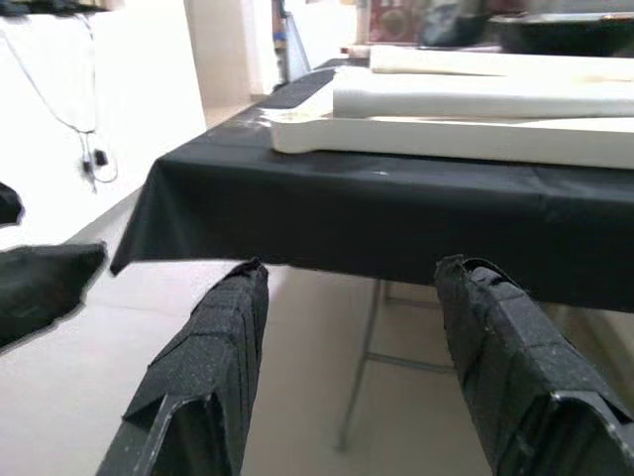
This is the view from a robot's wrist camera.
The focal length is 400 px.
1. The point at (366, 162) is how far from the camera? Tell me briefly.
Looks like 422 millimetres.
2. What's the camera's distance to the point at (621, 142)? Answer in a sentence.
Its depth is about 360 millimetres.
3. Which one is closer to the lens, the point at (247, 331) or the point at (392, 21), in this image? Answer in a sentence.
The point at (247, 331) is in front.
4. depth of the point at (518, 351)
Answer in a sentence.
It's roughly 64 millimetres from the lens.
5. What's the 3D distance the point at (34, 314) to the point at (621, 142)? Tell me briefly.
About 460 millimetres apart.
